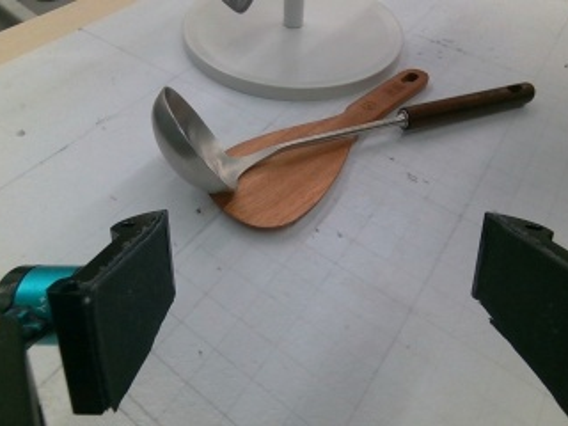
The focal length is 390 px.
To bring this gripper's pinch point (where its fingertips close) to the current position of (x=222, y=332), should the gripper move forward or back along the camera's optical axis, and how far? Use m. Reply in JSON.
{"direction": "forward", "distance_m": 0.084}

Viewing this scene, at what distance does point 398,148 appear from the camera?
0.935ft

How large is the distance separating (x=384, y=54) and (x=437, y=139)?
0.104 meters

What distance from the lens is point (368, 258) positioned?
227 mm

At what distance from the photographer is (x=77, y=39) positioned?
358 mm

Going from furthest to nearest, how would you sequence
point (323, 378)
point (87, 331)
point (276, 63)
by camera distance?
point (276, 63) → point (323, 378) → point (87, 331)

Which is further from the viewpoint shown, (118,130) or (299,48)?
(299,48)

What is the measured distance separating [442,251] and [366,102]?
0.134 m

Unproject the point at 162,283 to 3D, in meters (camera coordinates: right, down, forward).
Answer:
(-0.029, 0.017, 0.092)

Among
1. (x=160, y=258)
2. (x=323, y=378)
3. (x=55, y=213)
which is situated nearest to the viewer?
(x=160, y=258)

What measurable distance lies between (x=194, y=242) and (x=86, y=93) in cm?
17.6

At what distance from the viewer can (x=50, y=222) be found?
23.4 centimetres

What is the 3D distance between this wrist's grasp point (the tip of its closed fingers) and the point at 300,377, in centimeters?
10.2

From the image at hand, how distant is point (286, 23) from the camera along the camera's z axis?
1.183 feet

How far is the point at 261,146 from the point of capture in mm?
271

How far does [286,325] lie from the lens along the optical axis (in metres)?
0.201

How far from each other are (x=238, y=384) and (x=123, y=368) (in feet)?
0.401

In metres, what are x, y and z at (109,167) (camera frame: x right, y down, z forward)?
(-0.119, -0.031, 0.263)

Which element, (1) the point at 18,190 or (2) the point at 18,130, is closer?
(1) the point at 18,190

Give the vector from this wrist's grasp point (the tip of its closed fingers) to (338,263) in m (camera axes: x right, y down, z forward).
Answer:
(0.021, 0.022, 0.111)

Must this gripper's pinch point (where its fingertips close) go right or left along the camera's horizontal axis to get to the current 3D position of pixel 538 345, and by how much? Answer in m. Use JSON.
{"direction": "right", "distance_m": 0.038}

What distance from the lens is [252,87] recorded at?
311 millimetres

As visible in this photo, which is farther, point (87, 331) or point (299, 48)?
point (299, 48)

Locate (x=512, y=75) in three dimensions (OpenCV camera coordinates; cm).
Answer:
(20.9, -12.6, 35.0)

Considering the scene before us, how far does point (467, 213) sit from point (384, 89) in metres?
0.125

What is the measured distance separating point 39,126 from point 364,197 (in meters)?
0.243

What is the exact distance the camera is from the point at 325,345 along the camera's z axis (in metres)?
0.195
